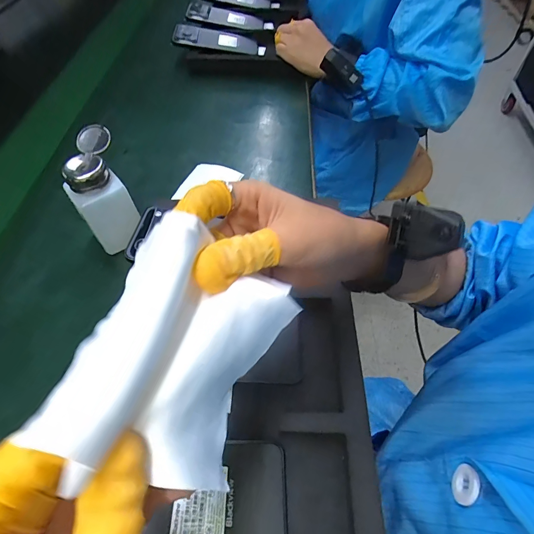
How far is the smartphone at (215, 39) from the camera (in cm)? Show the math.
Edges: (172, 33), (258, 46)
True size parallel to the image plane ≈ 17.0 cm
Apparent size = √((258 − 172)² + (46 − 33)²) = 87 px
Focal length ≈ 330 px
Distance = focal length × true size / apparent size = 330 × 17.0 / 87 = 64.5 cm
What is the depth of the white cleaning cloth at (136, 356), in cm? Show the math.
Edges: (198, 218), (37, 451)
True size parallel to the image plane ≈ 11.5 cm
Apparent size = √((198 − 37)² + (451 − 218)²) = 283 px
Distance = focal length × true size / apparent size = 330 × 11.5 / 283 = 13.4 cm
